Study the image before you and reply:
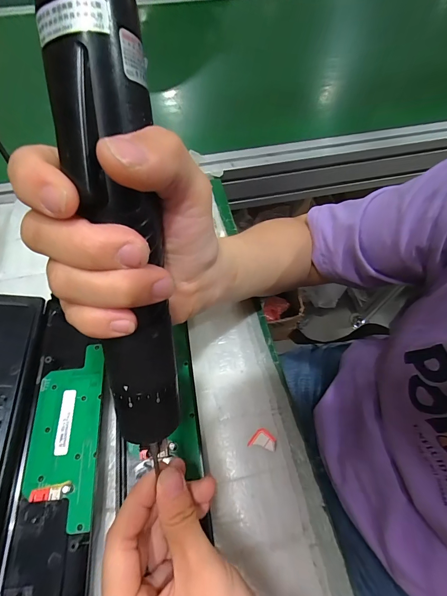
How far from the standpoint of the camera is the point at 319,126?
1.055m

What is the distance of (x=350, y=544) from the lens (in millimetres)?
367

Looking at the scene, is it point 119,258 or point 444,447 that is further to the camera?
point 444,447

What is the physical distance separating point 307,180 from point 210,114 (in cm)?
69.7

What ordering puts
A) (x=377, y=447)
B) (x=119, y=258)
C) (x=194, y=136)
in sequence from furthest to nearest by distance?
(x=194, y=136) → (x=377, y=447) → (x=119, y=258)

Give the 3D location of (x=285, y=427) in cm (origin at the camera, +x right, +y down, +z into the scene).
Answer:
(5.3, 11.0, 27.3)

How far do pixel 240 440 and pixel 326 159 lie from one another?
15.83 inches

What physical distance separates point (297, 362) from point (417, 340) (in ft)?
0.792

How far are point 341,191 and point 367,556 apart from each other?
0.492m

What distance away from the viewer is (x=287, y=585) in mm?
219

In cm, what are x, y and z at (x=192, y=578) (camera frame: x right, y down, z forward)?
(-1.6, 13.8, 15.7)

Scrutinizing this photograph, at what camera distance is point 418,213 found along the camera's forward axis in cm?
24.4

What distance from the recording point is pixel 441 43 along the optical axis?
2.852 ft

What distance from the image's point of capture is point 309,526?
23.8cm

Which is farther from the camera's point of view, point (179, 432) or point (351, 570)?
point (351, 570)

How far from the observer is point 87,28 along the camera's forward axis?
102 millimetres

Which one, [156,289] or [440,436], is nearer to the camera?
[156,289]

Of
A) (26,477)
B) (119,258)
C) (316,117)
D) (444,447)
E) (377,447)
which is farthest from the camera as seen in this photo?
(316,117)

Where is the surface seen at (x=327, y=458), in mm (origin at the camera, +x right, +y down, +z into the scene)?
(126, 196, 393)

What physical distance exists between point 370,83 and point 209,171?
2.756ft

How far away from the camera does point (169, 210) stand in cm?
13.9

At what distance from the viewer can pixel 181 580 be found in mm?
156
